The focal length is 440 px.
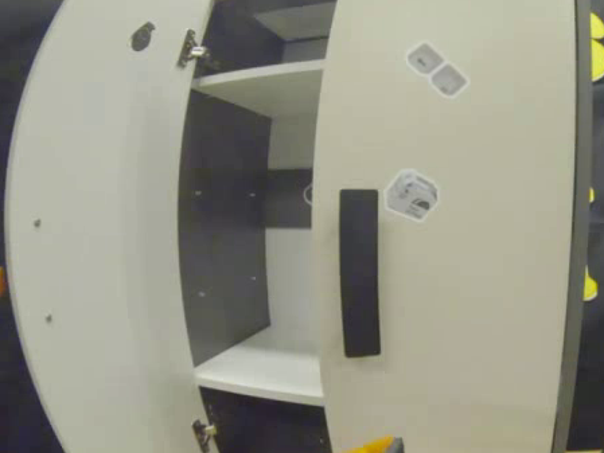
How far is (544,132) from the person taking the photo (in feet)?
1.204

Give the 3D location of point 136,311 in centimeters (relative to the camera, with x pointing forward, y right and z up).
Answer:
(49.8, -21.4, -10.3)

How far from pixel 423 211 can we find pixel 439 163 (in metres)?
0.056

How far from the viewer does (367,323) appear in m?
0.396

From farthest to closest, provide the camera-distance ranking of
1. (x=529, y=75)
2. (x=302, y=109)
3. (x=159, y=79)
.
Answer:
1. (x=302, y=109)
2. (x=159, y=79)
3. (x=529, y=75)

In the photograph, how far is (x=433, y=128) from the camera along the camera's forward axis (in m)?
0.399

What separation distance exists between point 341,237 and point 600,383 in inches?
33.25

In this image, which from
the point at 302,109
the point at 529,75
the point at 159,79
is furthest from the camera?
the point at 302,109

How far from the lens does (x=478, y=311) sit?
39.2 centimetres

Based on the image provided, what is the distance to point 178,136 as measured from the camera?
0.561 m

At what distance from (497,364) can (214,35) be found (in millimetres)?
628

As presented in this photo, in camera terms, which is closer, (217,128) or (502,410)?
(502,410)

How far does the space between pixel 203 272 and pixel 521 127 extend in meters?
0.484

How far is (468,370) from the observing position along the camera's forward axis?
0.397 m

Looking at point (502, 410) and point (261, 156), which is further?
point (261, 156)

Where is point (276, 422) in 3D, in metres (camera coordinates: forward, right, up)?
(0.711, -0.075, -0.385)

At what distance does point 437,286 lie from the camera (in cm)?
40.2

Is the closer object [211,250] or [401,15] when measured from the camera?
[401,15]

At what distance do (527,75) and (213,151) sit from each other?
451 millimetres

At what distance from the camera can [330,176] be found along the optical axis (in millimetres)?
421

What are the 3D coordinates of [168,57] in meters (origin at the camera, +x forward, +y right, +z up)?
(0.507, -0.199, 0.242)

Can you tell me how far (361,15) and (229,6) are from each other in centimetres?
28.7

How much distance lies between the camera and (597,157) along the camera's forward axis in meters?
0.790
